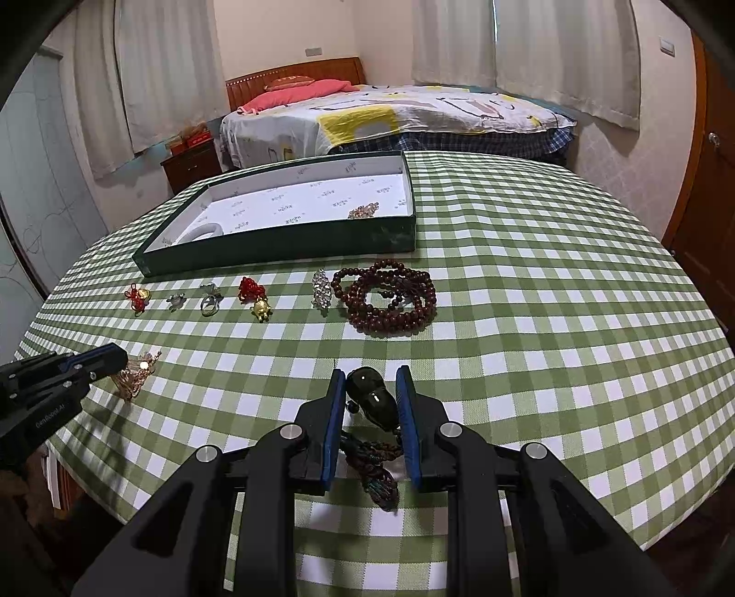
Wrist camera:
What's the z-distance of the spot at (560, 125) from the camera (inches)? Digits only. 38.0
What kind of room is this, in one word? Bedroom
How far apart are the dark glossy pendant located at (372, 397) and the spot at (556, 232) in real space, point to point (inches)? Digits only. 10.5
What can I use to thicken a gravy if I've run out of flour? Cornstarch mixed with cold water
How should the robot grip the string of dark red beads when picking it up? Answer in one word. Gently
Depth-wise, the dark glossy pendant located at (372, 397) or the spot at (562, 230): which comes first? dark glossy pendant located at (372, 397)
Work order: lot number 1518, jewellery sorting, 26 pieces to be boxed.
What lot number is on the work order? Lot number 1518
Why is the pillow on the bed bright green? It isn't green; it's red.
